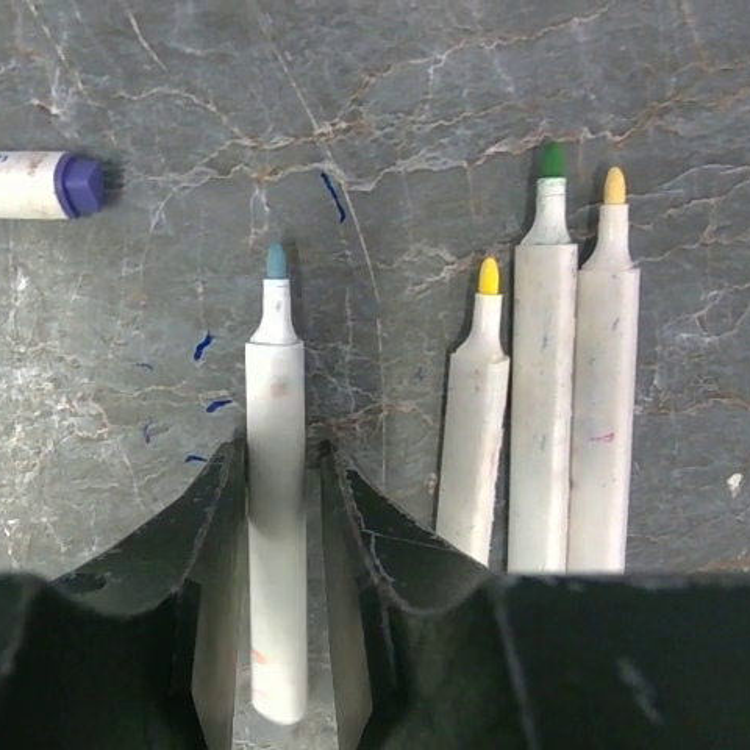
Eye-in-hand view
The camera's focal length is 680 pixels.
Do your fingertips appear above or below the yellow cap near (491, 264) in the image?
The fingertips appear below the yellow cap near (491, 264) in the image.
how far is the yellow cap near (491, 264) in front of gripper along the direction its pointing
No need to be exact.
The yellow cap near (491, 264) is 3 cm ahead.
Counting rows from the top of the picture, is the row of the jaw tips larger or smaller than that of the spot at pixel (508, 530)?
The row number is smaller for the jaw tips.
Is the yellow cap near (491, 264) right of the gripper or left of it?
Pretty sure it's right.
